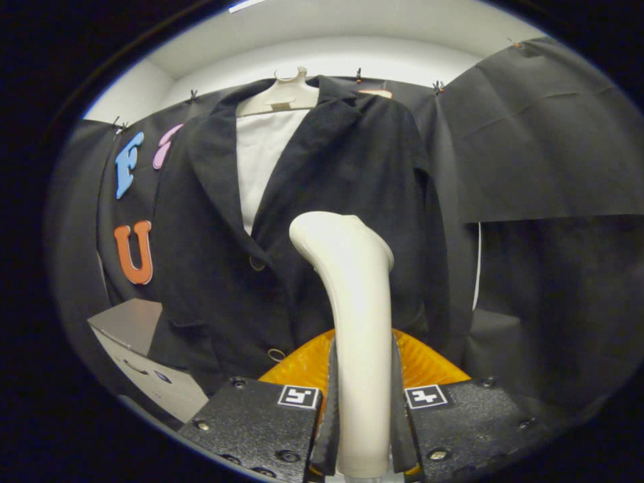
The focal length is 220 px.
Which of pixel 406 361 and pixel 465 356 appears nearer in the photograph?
pixel 406 361

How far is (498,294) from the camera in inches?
22.56

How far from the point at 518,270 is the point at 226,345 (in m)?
0.812

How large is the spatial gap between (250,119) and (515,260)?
836mm

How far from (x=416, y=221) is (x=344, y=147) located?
13.4 centimetres

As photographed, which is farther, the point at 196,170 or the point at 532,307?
the point at 532,307

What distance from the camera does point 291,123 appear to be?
0.250m

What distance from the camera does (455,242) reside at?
0.684 metres

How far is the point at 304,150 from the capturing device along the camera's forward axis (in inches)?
8.78

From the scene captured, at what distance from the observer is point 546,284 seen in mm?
363

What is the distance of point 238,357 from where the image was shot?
0.216 metres

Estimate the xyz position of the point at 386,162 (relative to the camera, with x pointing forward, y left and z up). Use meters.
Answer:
(0.237, -0.074, 0.112)

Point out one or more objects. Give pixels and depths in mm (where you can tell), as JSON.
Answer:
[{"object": "cream plastic garment steamer", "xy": [352, 321], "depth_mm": 110}, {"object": "pale mannequin hanger", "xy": [281, 94]}]

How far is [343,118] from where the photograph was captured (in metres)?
0.231

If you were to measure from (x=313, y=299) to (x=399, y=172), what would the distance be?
0.645 ft

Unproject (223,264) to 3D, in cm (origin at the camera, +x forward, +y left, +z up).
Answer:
(22.6, 11.4, -2.9)

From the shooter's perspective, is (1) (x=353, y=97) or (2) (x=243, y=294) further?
(1) (x=353, y=97)

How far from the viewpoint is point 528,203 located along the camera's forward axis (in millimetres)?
365
